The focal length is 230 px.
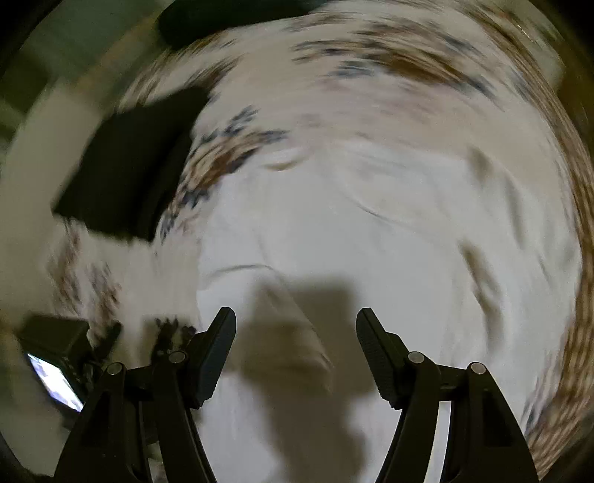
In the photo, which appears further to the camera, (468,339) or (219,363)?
(468,339)

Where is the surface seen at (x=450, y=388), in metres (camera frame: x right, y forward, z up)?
(0.054, 0.058, -0.049)

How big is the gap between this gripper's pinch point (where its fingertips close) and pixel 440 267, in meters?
0.122

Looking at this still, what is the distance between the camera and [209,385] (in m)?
0.071

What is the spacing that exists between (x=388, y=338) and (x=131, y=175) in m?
0.355

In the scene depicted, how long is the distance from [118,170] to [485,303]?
45.7 centimetres

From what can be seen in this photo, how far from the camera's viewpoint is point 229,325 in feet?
0.328

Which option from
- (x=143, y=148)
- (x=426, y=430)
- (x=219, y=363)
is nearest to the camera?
(x=426, y=430)

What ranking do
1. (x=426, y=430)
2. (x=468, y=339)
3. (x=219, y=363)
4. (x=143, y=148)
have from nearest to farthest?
(x=426, y=430) → (x=219, y=363) → (x=468, y=339) → (x=143, y=148)

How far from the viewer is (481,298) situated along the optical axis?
14.4 cm

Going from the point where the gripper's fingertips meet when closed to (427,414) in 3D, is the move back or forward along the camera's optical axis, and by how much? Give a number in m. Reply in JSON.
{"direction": "back", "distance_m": 0.085}

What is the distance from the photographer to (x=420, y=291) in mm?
161

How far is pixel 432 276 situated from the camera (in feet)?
0.532

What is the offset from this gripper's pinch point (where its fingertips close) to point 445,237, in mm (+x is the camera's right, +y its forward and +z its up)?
(124, 37, 48)

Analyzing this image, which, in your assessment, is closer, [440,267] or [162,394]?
[162,394]

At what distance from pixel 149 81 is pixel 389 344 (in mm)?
889

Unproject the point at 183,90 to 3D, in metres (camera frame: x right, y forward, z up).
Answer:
(-0.210, 0.312, 0.297)

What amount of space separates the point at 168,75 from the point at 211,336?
0.697m

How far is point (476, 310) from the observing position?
143 mm

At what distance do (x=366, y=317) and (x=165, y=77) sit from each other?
2.425 ft

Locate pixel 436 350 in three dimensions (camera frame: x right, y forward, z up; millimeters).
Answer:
(108, 145, -77)

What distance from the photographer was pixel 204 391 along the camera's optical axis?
0.066 meters

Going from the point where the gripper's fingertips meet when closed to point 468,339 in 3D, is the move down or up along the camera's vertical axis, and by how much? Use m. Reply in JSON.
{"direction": "down", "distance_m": 0.035}

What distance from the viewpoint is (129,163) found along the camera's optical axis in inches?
9.87

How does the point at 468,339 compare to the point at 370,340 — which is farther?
the point at 468,339

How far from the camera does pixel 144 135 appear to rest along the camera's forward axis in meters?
0.261
